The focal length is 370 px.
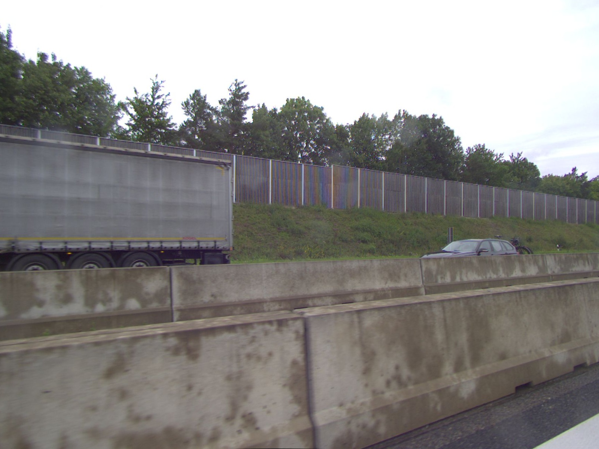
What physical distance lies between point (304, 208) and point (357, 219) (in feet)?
18.2

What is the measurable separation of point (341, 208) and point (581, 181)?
66776 mm

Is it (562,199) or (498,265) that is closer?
(498,265)

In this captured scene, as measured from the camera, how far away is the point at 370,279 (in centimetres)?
822

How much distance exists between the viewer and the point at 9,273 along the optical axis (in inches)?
186

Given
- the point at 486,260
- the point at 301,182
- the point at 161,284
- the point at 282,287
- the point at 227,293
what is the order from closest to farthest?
1. the point at 161,284
2. the point at 227,293
3. the point at 282,287
4. the point at 486,260
5. the point at 301,182

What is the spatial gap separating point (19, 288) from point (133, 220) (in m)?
6.16

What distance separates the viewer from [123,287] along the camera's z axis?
5.42m

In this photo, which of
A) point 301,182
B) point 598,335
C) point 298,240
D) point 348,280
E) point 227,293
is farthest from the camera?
point 301,182

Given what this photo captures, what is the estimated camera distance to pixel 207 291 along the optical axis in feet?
20.2

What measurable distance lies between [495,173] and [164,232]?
62.1 metres

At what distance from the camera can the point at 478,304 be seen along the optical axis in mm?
3530

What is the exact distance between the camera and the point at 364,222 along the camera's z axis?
38557 mm

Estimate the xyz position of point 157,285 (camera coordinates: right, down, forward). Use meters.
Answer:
(-2.25, 0.93, 5.74)

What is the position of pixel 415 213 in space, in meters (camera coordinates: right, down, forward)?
(14.65, -1.29, 47.58)

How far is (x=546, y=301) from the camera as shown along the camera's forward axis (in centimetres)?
421

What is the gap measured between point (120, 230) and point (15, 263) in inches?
229

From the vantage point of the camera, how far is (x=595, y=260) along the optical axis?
47.8 ft

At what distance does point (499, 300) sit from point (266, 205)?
33.0 feet

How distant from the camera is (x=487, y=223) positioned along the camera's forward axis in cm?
5381

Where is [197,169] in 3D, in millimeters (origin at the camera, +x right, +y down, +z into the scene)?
(-3323, -1707, 11815)

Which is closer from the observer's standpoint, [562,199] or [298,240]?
[298,240]

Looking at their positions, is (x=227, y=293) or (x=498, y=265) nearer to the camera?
(x=227, y=293)
